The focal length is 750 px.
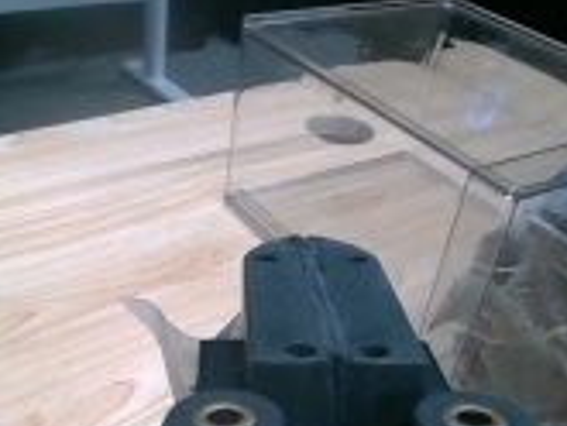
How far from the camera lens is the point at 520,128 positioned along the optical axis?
449 mm

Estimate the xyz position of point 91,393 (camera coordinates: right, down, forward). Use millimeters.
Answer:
(-81, 76, 304)

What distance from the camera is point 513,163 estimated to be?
298mm

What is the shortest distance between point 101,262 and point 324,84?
0.144m

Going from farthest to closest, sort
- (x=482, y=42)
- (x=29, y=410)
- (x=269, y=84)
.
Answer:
(x=482, y=42) > (x=269, y=84) > (x=29, y=410)

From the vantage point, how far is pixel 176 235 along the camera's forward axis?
409mm

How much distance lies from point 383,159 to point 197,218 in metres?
0.140

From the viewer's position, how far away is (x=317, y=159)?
36.3cm

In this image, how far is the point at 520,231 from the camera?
27.7 cm

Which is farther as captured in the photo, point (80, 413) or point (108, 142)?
point (108, 142)

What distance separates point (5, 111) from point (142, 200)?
1.522m

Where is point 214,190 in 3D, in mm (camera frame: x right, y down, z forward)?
(-43, -13, 454)

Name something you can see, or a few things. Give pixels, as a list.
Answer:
- clear cup (166, 338)

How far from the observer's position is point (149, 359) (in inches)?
12.83

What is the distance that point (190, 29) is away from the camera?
221.6 centimetres

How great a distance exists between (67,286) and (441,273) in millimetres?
178

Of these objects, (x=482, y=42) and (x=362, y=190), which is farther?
(x=482, y=42)

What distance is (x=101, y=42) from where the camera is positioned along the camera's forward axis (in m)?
2.165
